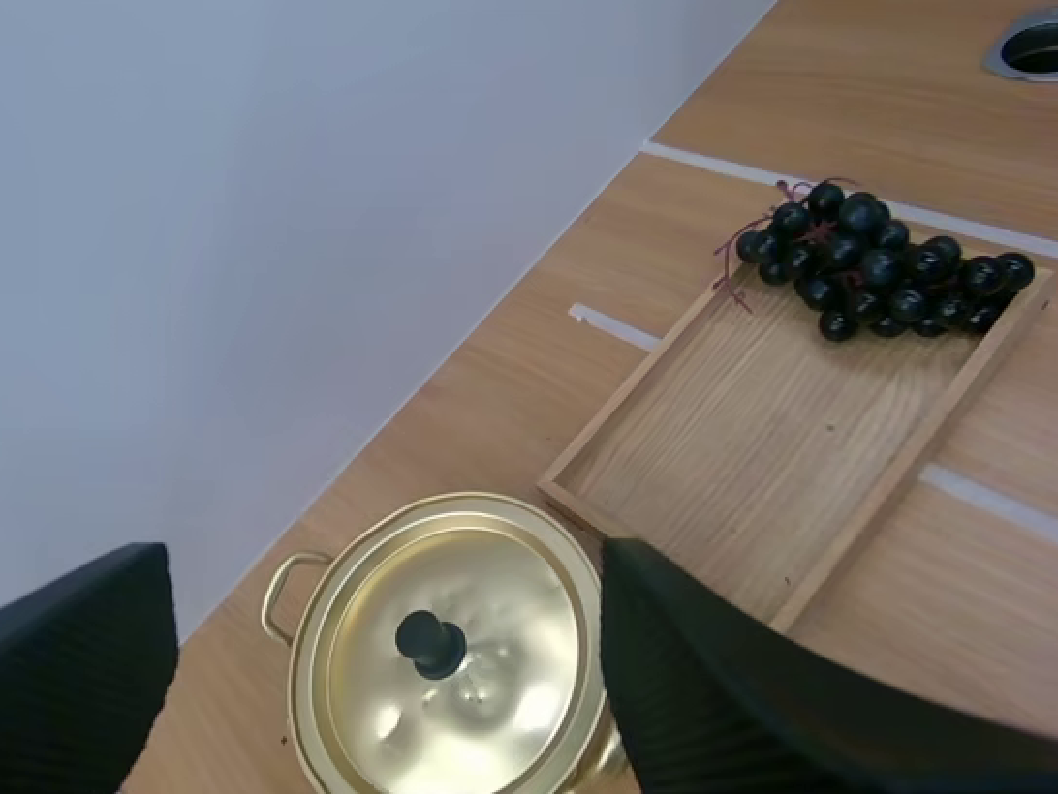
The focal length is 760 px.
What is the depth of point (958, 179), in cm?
48.7
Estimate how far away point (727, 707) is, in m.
0.071
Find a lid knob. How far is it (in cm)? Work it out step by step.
Pixel: (427, 640)
Opposite edges: (405, 617), (456, 667)
Size in pixels = √((456 - 405)² + (667 - 617)²) = 71 px
Actual size ≈ 3.4 cm
Distance from the camera = focal length × actual size / size in pixels = 760 × 3.4 / 71 = 36.4 cm
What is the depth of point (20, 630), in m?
0.083
